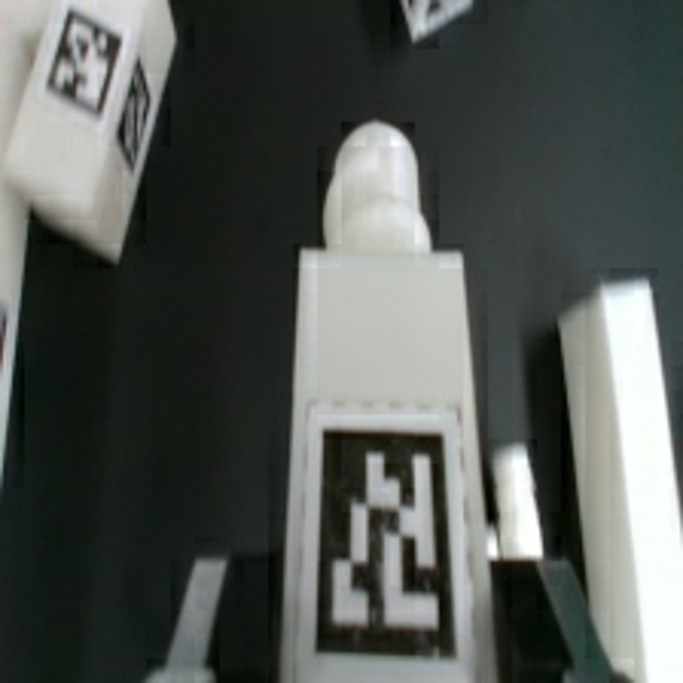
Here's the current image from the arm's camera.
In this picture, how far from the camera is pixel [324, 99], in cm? 21.0 cm
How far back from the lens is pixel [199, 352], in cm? 19.0 cm
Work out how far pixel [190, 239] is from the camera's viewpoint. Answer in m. 0.195 m
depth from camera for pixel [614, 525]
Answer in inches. 7.2 in
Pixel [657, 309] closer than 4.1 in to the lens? No
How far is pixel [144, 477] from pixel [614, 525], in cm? 17.7 cm
